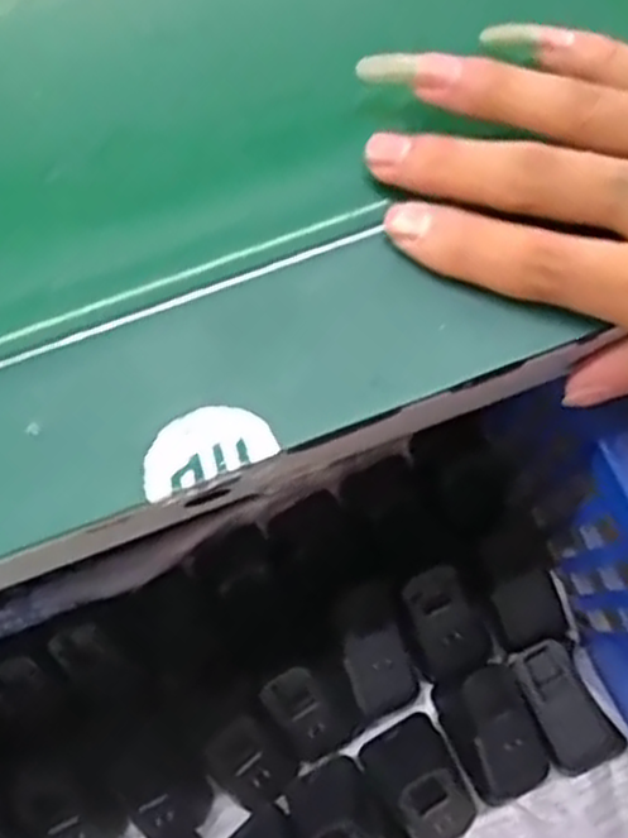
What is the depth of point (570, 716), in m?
0.497
